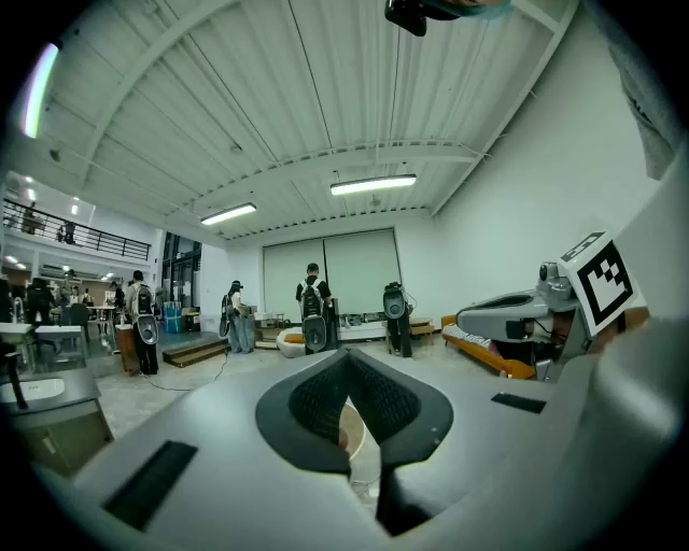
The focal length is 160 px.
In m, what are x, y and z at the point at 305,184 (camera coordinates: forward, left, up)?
(2.541, 0.681, 1.504)

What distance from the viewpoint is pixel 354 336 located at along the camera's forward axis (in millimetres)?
3559

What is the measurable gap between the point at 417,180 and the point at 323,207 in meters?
1.985

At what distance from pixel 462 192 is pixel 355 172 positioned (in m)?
2.111

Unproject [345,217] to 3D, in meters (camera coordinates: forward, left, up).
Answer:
(3.971, -0.004, 1.369)

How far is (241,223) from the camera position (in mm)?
3547

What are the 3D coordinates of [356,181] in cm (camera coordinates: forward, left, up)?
(207.6, -16.7, 126.3)

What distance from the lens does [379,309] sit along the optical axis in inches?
151.58

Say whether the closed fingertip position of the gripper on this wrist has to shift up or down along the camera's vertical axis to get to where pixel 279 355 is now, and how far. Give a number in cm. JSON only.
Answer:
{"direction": "down", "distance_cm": 169.5}

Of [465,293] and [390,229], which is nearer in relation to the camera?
[465,293]

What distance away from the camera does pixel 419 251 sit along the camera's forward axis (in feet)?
12.103

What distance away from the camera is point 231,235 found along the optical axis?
4093 mm

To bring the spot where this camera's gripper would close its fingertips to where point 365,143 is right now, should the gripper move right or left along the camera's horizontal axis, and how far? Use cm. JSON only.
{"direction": "right", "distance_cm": 26.2}

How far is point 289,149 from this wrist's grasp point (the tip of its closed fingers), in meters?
2.440

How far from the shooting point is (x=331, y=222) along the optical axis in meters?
4.012

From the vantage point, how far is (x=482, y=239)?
7.426 feet

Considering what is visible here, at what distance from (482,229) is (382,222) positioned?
221.6 centimetres

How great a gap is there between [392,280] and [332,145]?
310.5 cm

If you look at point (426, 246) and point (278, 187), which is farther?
point (426, 246)

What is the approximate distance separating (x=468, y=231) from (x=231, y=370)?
16.441 feet

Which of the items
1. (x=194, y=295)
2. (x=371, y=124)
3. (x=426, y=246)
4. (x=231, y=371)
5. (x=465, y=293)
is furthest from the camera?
(x=194, y=295)

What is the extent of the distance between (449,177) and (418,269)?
2.109m

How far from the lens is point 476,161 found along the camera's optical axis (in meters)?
1.743

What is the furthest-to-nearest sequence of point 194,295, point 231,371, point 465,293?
point 194,295 > point 465,293 > point 231,371

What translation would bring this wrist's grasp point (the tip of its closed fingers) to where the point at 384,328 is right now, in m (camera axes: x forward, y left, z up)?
(3.426, -0.909, -1.256)

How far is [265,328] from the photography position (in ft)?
12.218

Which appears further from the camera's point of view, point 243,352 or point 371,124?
point 243,352
